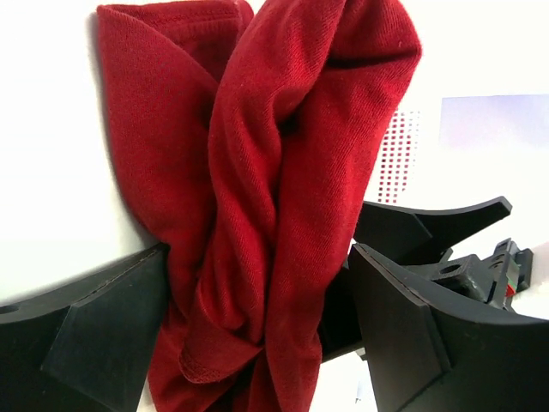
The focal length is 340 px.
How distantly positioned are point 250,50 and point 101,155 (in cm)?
6.1

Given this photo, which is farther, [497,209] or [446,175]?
[446,175]

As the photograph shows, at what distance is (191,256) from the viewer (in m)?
0.125

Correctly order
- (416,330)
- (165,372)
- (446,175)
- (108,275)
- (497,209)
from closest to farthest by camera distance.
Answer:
(416,330)
(108,275)
(165,372)
(497,209)
(446,175)

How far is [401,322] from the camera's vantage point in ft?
0.294

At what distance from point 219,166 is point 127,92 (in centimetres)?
4.1

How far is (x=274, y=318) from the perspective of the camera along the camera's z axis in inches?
4.31

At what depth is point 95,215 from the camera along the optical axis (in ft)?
0.368

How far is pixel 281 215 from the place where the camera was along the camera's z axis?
103 mm

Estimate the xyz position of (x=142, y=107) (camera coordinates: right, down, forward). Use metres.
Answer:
(-0.042, -0.034, 0.110)

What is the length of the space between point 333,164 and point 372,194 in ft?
1.821

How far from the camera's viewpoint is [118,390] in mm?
99

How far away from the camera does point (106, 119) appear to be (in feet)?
0.368

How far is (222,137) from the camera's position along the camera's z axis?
98mm

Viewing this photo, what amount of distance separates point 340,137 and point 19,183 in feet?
0.296

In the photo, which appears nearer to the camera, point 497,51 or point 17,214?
point 17,214

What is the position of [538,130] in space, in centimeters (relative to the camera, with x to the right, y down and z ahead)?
(58.5, -17.6, 72.4)
